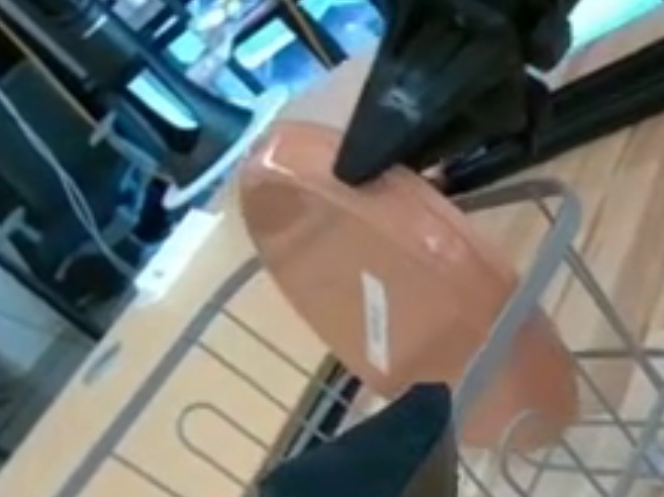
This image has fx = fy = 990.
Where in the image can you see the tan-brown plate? (401, 268)
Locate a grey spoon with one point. I can't see the grey spoon here.
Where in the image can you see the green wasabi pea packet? This image doesn't seem to have a green wasabi pea packet in it.
